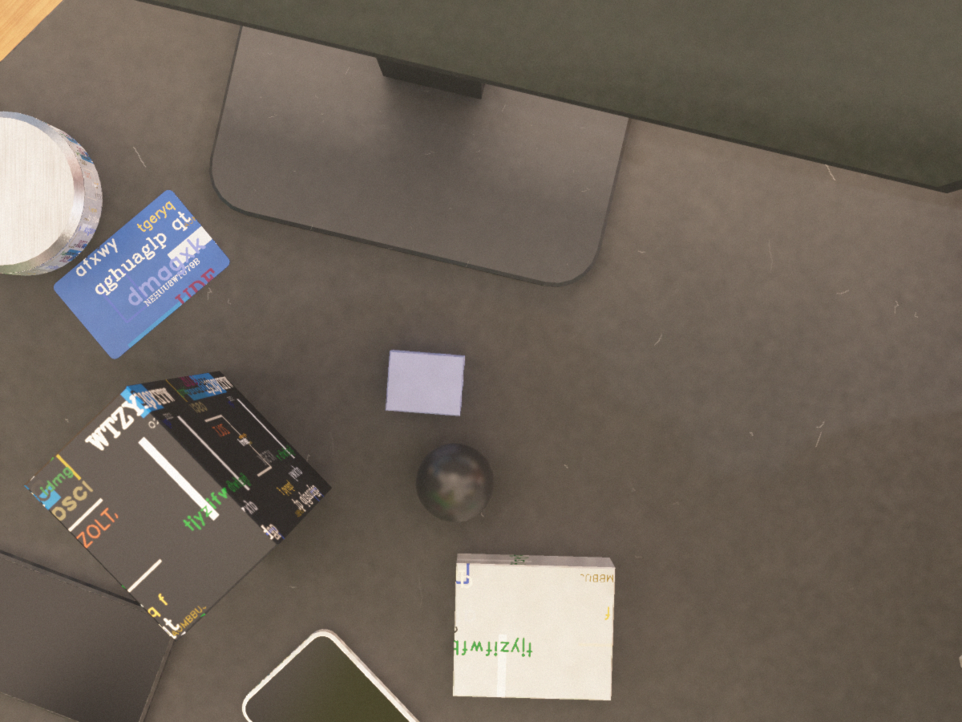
The camera is separated from the surface at (24,138) by 563mm.
The box @ (179,492) is at a depth of 444mm.
The card @ (141,274) has a depth from the camera of 599mm.
The camera is separated from the block @ (425,383) by 580mm.
